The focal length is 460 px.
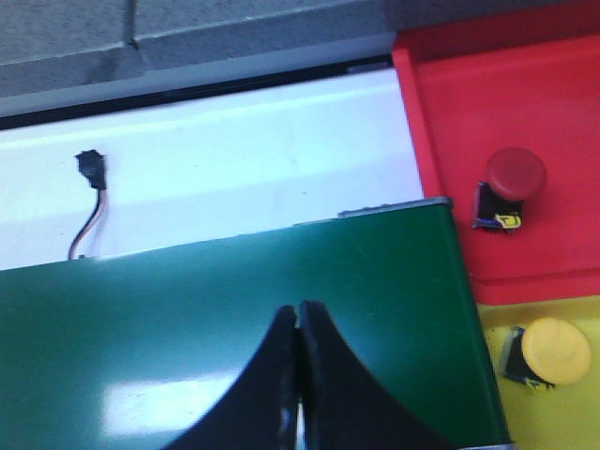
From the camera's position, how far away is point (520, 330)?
0.314 metres

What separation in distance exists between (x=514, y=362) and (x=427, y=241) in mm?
98

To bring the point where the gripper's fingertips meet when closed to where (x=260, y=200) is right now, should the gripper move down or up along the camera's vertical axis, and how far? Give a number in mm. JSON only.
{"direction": "up", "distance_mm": 44}

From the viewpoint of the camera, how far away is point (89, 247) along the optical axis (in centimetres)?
41.5

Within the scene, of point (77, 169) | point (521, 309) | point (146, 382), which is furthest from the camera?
point (77, 169)

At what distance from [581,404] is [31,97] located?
1.726ft

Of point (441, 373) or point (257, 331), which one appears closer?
point (441, 373)

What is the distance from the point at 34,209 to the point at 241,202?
19.9cm

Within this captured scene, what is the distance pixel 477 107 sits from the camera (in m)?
0.414

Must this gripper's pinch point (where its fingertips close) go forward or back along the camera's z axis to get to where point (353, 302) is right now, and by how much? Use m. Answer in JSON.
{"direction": "forward", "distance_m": 0.183}

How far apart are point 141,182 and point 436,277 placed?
281 millimetres

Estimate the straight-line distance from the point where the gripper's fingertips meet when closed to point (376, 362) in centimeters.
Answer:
18.4

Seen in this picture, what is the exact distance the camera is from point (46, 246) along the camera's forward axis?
1.381 feet

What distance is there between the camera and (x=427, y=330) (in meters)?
0.287

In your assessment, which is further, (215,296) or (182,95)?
(182,95)

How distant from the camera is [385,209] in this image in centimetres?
31.7

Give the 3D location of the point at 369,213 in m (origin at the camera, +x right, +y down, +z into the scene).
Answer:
(0.050, -0.001, 0.318)

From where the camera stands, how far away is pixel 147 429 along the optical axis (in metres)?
0.290

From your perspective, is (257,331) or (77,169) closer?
(257,331)

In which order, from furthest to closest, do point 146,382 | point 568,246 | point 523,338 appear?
point 568,246 → point 146,382 → point 523,338

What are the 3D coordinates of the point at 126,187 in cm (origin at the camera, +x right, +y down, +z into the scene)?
(-16.0, -2.5, 43.4)

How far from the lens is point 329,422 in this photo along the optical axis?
0.066m

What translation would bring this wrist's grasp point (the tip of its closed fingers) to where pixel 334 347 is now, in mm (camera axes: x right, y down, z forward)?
(4, -6, -28)

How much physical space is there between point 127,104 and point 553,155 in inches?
15.64

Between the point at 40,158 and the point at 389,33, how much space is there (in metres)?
0.353

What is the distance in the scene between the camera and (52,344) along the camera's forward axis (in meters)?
0.318

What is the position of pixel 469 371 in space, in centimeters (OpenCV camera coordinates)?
(10.2, 9.3, 27.5)
